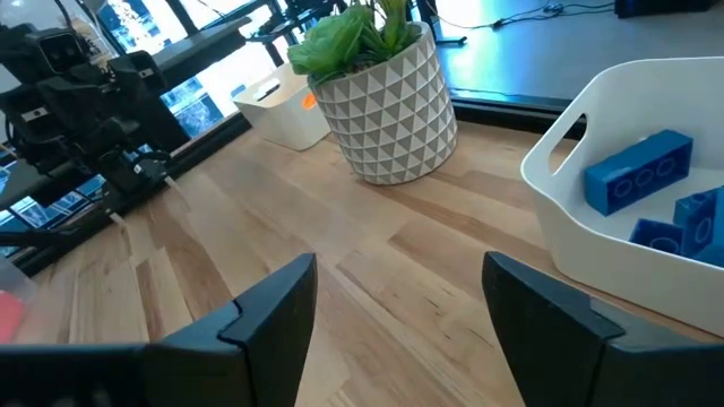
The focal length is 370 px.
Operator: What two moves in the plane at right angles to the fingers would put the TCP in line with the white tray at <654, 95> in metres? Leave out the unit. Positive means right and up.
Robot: [0.185, 0.038]
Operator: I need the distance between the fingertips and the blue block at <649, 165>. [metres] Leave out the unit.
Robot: 0.225
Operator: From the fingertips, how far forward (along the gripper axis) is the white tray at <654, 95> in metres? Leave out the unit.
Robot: 0.163
